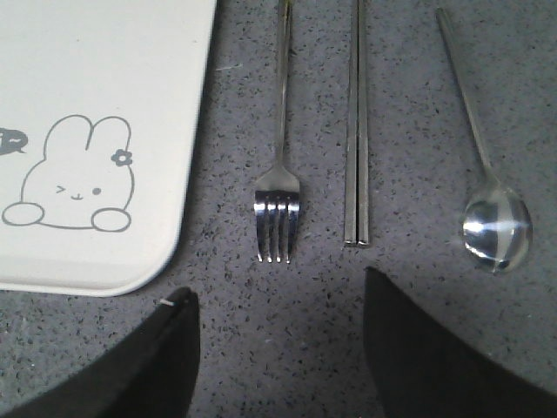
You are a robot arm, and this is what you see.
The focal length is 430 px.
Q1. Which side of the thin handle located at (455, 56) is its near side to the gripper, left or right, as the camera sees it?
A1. left

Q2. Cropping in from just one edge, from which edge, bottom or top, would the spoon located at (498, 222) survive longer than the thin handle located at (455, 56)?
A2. top

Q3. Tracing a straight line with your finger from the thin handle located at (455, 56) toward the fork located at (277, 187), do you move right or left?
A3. left

